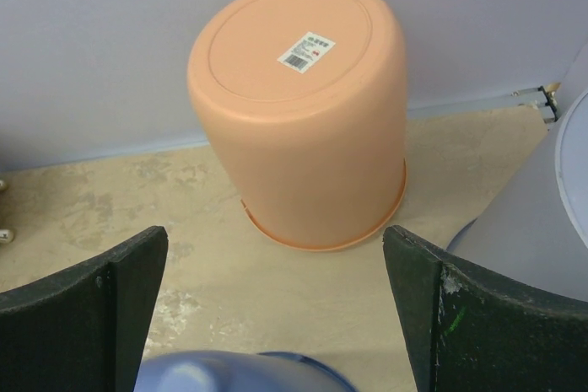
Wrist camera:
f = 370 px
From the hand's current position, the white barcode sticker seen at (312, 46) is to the right.
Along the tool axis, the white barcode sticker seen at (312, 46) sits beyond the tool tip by 21.4 centimetres.
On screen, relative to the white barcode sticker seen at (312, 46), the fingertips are lower.
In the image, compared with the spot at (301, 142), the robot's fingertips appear lower.
